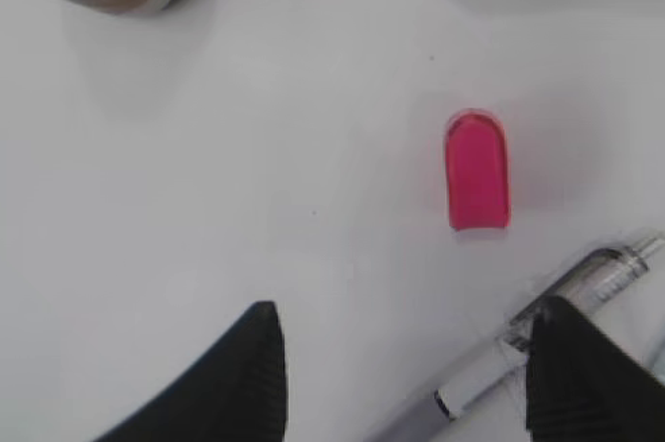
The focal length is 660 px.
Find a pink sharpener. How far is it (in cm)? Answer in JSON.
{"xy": [476, 151], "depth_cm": 20.1}
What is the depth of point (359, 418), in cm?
24.1
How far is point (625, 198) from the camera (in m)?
0.229
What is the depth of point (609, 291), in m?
0.222
